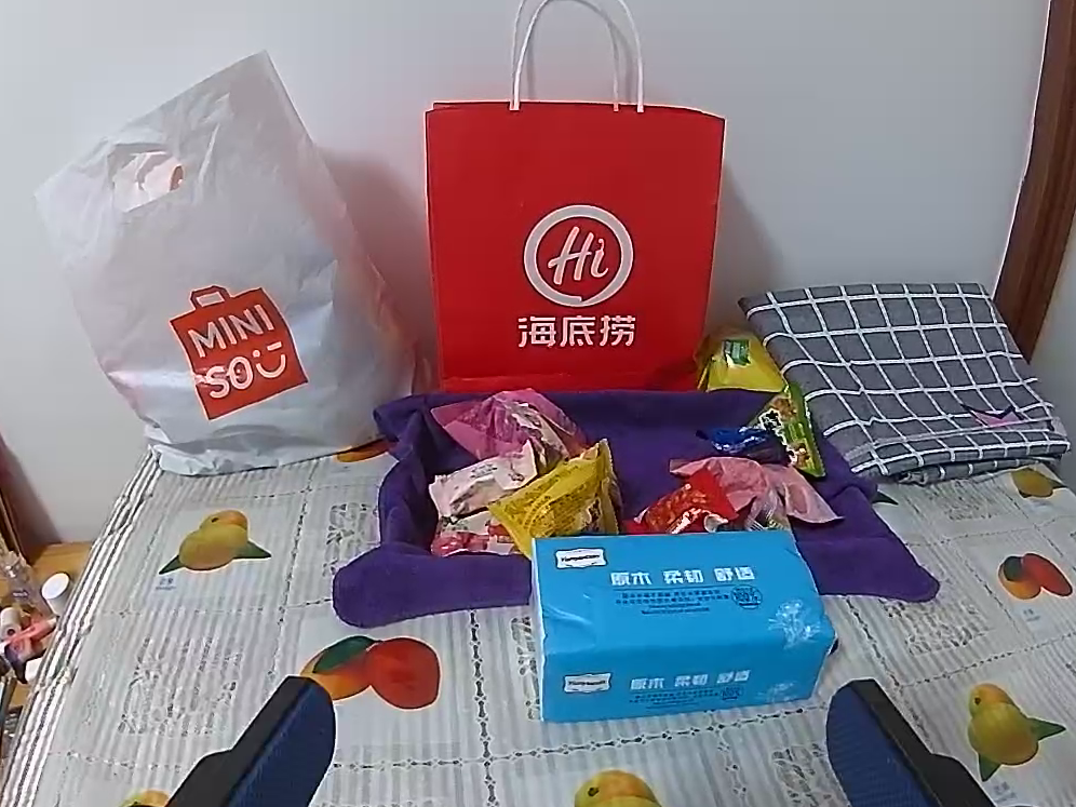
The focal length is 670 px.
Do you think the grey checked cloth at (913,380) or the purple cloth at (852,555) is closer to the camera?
purple cloth

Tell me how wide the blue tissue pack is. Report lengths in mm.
97

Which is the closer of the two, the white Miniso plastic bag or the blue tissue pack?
blue tissue pack

